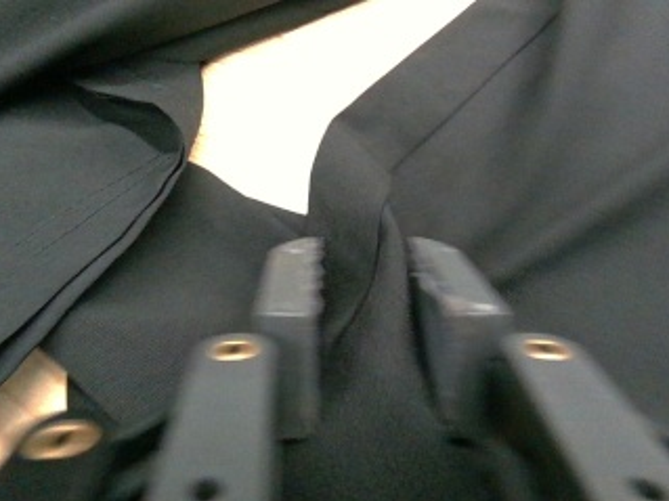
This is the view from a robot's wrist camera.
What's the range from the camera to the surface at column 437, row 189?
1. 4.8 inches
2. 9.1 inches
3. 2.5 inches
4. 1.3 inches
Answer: 1
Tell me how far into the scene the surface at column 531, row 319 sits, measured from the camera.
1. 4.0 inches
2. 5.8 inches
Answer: 1
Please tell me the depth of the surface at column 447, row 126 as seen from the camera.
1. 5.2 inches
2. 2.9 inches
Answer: 1
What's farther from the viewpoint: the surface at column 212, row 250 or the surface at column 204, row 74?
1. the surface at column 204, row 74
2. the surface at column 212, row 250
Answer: 1
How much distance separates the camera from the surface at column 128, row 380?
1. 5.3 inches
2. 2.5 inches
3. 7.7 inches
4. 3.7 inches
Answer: 4
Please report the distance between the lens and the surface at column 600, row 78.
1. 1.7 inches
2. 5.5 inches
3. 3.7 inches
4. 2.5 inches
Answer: 2
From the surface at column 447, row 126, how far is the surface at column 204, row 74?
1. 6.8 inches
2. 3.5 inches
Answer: 2
